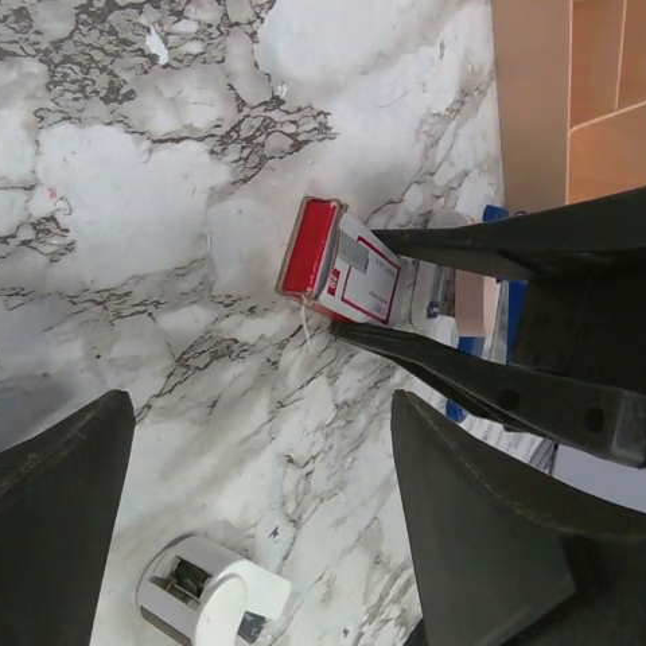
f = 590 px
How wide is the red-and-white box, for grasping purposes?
Somewhere near 0.039 meters.
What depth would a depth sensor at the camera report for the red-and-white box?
Its depth is about 0.223 meters.
